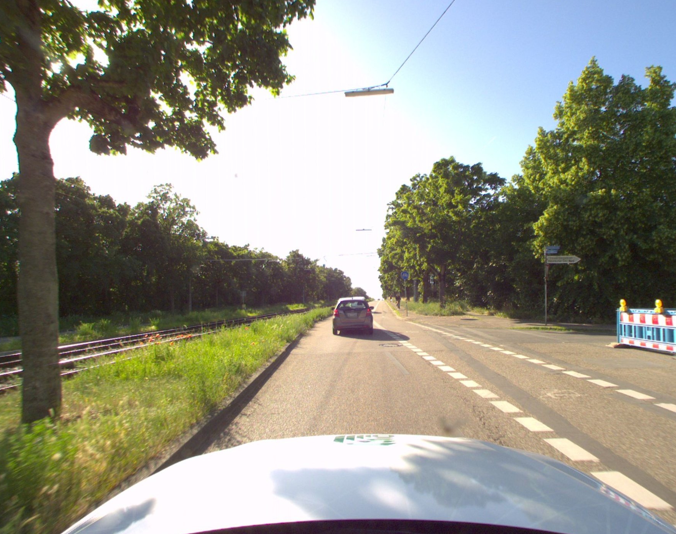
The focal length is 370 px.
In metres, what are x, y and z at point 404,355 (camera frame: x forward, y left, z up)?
(9.12, -1.68, -2.20)

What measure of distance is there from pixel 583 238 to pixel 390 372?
1504 centimetres

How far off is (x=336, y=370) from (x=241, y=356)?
2.02 m

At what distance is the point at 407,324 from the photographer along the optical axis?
1887cm

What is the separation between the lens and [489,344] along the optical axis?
35.1 ft

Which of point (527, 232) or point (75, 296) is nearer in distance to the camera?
point (527, 232)

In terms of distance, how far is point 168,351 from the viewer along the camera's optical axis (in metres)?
7.93

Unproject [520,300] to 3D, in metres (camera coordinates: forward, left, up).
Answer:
(21.42, -10.87, -1.97)

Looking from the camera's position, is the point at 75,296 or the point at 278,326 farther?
the point at 75,296

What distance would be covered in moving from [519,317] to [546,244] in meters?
4.71

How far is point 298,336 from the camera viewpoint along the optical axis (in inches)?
536

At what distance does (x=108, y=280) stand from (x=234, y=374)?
3095 cm

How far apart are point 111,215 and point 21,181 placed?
108 ft

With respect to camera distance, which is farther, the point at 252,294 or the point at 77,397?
the point at 252,294

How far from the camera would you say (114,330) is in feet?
58.3

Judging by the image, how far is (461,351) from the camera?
378 inches

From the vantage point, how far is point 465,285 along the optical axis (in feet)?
115

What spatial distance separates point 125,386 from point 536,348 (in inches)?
369

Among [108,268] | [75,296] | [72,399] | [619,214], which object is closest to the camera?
[72,399]

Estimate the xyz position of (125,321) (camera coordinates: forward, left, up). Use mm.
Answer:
(33262, 18348, -4787)

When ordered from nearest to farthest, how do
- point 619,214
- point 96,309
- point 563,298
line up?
1. point 619,214
2. point 563,298
3. point 96,309

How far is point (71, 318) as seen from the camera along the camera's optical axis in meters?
28.8

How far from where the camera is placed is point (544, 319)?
18.2m
